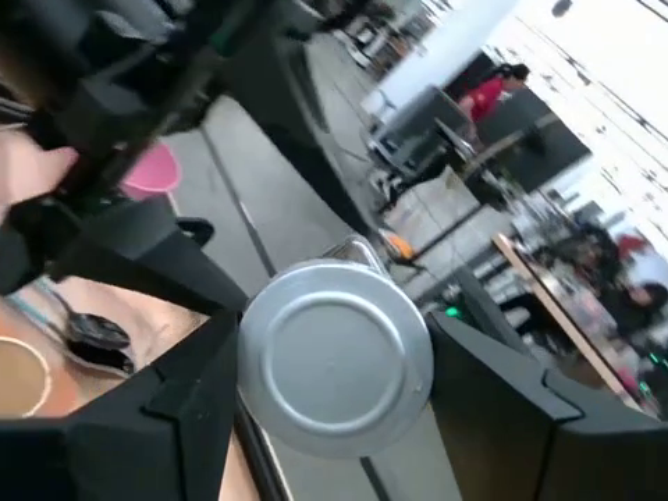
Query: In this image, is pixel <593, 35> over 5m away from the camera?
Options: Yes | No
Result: No
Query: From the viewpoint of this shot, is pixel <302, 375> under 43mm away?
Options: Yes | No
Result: No
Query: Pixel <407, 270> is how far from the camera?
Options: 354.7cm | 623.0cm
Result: 354.7cm
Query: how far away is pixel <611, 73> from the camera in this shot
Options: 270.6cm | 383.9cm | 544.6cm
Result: 383.9cm
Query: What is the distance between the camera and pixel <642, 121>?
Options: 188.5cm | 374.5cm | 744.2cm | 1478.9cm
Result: 374.5cm
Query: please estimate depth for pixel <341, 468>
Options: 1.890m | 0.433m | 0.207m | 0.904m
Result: 1.890m
